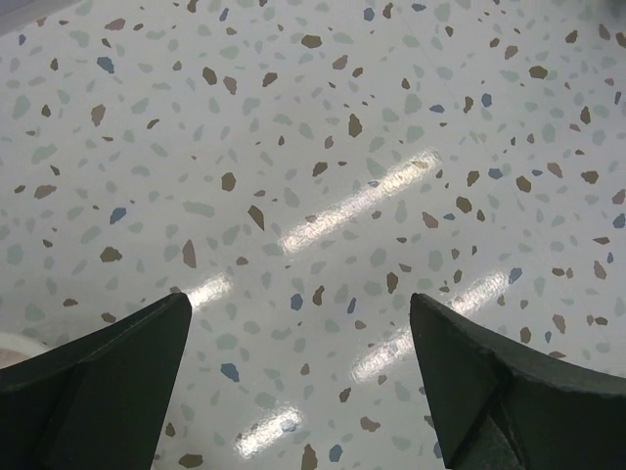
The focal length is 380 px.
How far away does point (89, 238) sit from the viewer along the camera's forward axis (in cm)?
35.9

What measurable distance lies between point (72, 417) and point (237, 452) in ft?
1.036

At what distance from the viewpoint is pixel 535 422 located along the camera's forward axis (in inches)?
2.57

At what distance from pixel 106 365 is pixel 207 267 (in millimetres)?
282

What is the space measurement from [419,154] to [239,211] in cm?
19.3

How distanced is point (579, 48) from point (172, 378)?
0.523 m

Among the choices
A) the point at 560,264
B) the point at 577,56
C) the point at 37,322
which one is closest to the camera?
the point at 37,322

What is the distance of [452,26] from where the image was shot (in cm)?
41.5

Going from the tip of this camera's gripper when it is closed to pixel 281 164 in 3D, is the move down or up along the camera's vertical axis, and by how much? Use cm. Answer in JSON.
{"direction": "up", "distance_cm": 9.8}

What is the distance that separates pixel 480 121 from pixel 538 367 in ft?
1.250

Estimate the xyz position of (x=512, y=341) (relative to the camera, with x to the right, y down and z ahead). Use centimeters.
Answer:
(4.8, 2.6, 9.5)

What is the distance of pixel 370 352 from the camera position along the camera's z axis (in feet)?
1.205

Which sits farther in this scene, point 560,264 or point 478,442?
point 560,264

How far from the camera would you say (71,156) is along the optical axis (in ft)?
1.202

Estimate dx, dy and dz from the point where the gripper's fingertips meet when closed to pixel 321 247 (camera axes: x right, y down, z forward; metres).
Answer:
(0.010, -0.015, 0.227)

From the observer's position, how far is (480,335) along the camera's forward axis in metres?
0.100

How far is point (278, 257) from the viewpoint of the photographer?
0.371m

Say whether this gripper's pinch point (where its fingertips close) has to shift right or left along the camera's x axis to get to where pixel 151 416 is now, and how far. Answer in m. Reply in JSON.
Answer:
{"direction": "left", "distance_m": 0.042}

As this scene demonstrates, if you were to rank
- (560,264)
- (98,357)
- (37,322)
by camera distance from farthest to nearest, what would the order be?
(560,264), (37,322), (98,357)

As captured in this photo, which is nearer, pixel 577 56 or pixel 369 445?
pixel 369 445

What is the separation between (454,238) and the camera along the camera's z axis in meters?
0.387

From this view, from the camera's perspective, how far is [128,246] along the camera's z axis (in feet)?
1.184

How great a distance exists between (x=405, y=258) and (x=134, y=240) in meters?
0.263

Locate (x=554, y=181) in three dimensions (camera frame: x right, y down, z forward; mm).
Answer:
(251, -60, 404)

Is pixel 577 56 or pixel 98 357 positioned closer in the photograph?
pixel 98 357

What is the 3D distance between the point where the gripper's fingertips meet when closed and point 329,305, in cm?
22.5

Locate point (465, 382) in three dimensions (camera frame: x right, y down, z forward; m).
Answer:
(0.037, 0.036, 0.095)
